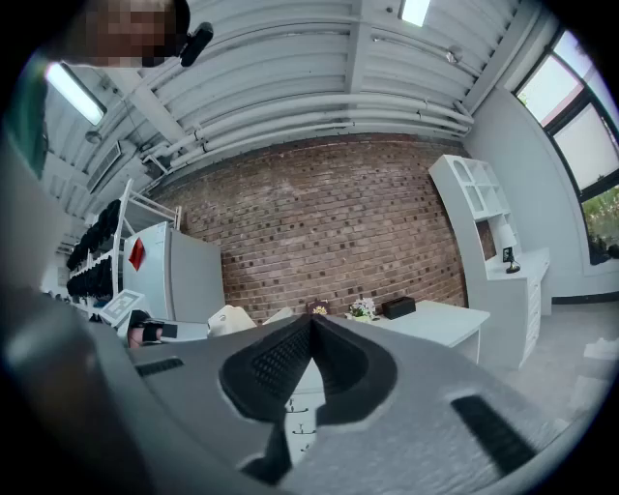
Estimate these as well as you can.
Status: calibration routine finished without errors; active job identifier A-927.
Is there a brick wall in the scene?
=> Yes, there is a brick wall in the background.
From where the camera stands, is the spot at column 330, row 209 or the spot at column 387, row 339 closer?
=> The spot at column 387, row 339.
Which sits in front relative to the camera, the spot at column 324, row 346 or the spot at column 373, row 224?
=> The spot at column 324, row 346.
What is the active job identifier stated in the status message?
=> A-927
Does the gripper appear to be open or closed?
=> The gripper appears to be closed, as its fingertips are together.
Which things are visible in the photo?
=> The photo shows a brick wall, a white refrigerator, white furniture, a black box, flowers, windows, ceiling pipes, a partly visible person and the gripper.
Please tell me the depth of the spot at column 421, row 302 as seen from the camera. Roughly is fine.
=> Approx. 94 cm.
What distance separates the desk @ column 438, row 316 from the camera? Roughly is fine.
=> Approx. 64 cm.
